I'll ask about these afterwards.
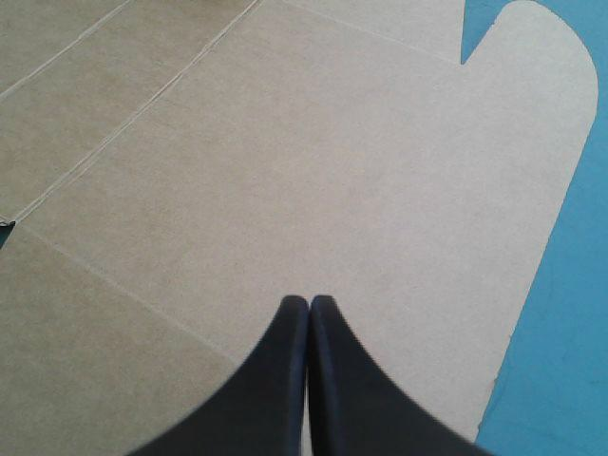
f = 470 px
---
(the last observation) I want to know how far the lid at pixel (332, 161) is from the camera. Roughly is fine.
About 316 millimeters
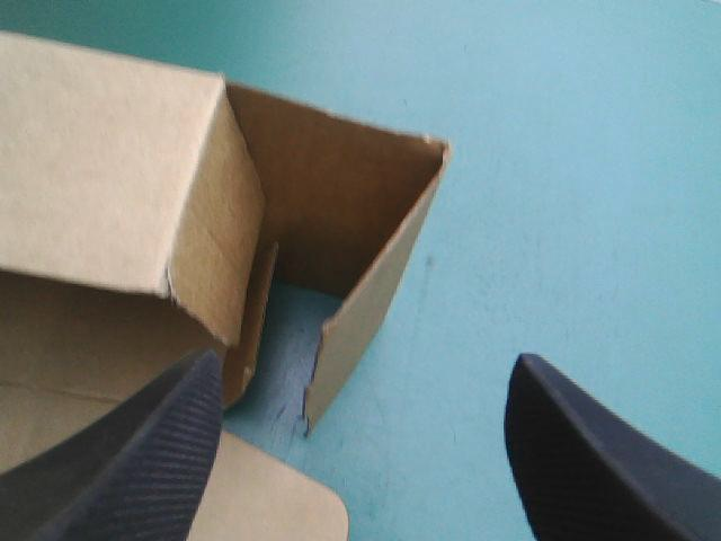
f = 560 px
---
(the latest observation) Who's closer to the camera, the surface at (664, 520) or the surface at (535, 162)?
The surface at (664, 520)
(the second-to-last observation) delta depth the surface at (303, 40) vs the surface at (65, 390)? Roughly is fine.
About 145 millimeters
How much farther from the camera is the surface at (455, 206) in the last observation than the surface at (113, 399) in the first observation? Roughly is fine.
218 millimeters
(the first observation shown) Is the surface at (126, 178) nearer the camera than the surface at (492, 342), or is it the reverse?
The surface at (492, 342)
